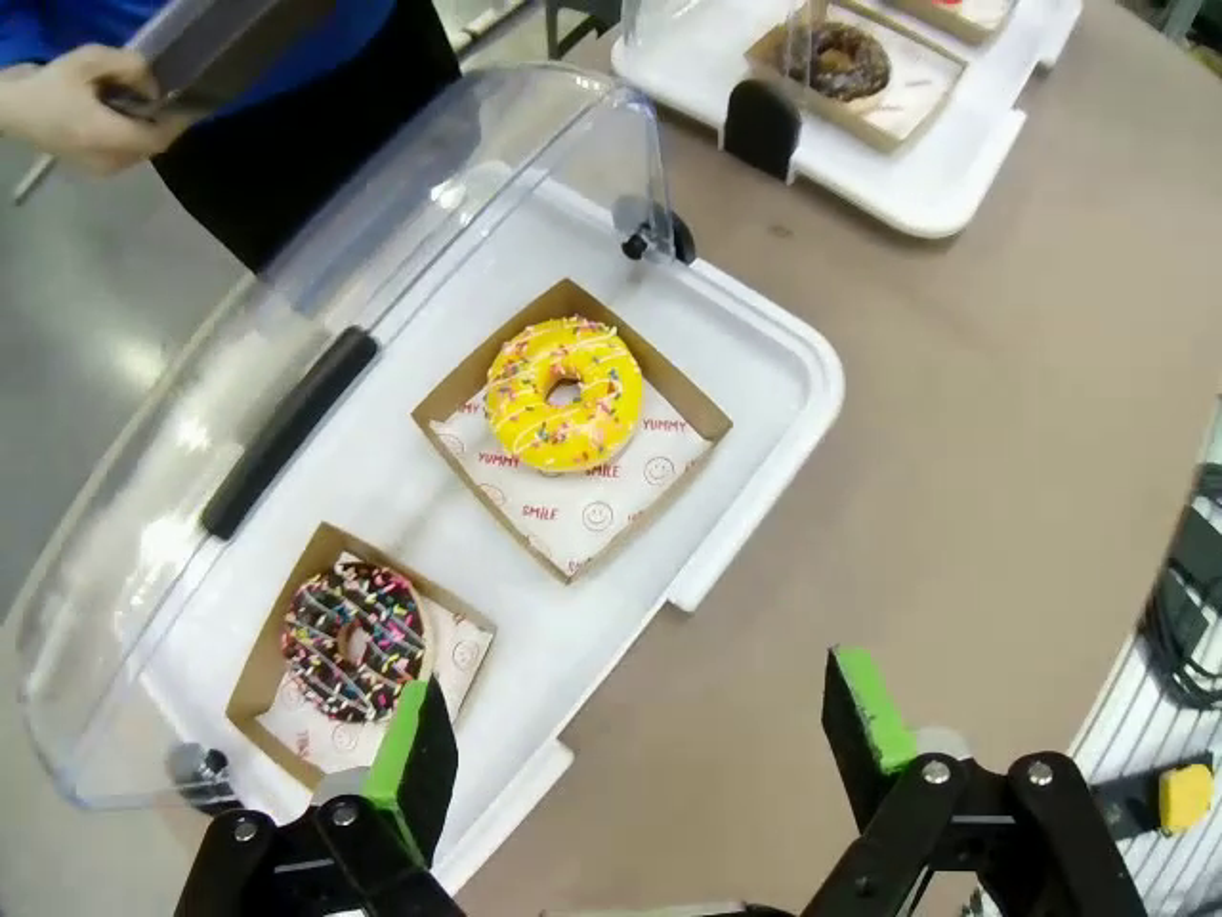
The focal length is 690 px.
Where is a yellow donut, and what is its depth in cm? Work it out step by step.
Location: (575, 438)
Endpoints: (487, 393), (642, 393)
Size in the image = 642 − 487 = 155 px
True size ≈ 8.9 cm
Distance from the camera = focal length × true size / size in the image = 690 × 8.9 / 155 = 39.6 cm
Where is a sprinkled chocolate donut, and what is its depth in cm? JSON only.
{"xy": [354, 625], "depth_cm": 36.0}
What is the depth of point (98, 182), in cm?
182.5
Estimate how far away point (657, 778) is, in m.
0.363
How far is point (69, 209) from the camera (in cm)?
180.9
